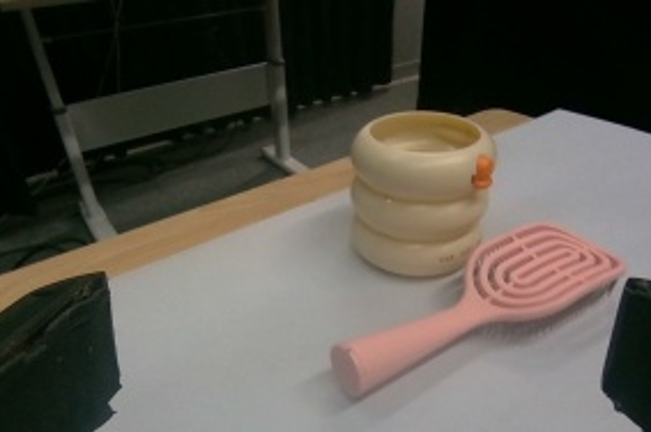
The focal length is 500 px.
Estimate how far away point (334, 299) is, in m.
0.36
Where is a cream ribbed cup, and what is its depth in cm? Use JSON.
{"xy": [422, 191], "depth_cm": 33.1}
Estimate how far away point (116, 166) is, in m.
2.06
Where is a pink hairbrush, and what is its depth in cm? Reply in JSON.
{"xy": [479, 299], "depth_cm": 31.7}
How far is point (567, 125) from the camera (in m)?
0.61
